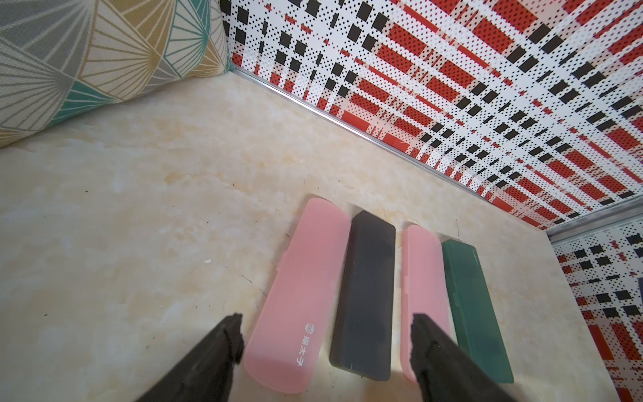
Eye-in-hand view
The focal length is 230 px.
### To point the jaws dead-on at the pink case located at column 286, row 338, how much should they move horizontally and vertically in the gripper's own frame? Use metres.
Left: 0.040 m, down: 0.146 m.

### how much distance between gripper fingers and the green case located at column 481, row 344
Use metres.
0.360 m.

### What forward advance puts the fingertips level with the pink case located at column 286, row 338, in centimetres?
9.0 cm.

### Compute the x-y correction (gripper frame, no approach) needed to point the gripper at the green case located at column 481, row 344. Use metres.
Right: 0.229 m, down: 0.239 m.

